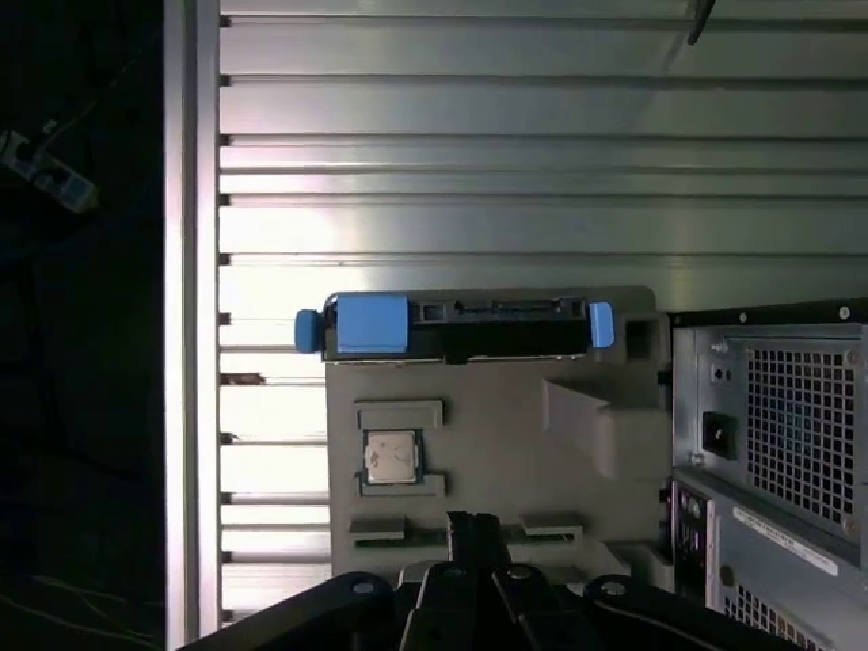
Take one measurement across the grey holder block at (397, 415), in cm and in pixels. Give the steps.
Real size ≈ 5.5 cm
Opposite edges: (356, 415), (442, 415)
Apparent size = 442 - 356 = 86 px
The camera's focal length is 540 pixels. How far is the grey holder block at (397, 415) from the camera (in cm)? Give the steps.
Distance from the camera = focal length * real size / apparent size = 540 * 5.5 / 86 = 34.5 cm
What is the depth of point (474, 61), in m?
0.358
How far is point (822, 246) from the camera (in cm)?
36.4
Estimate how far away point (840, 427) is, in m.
0.230
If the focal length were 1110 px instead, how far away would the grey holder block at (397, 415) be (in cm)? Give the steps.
Distance from the camera = focal length * real size / apparent size = 1110 * 5.5 / 86 = 71.0 cm
